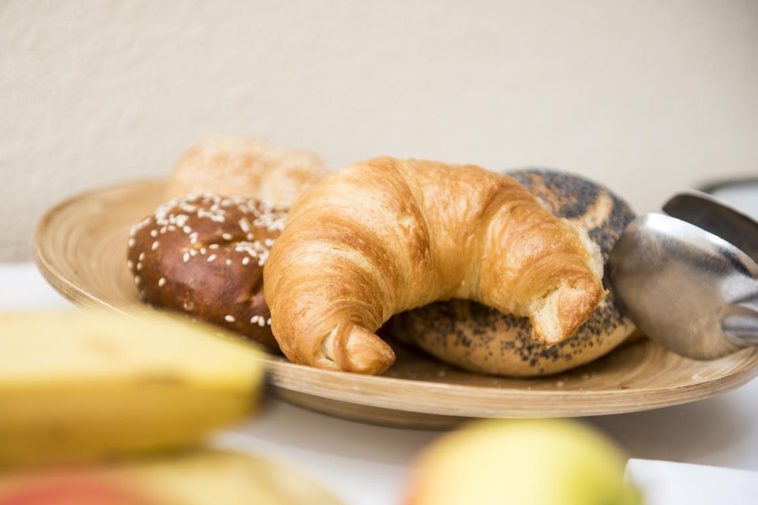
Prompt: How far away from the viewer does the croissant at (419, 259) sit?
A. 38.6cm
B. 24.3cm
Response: A. 38.6cm

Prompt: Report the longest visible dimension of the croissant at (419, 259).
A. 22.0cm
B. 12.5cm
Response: B. 12.5cm

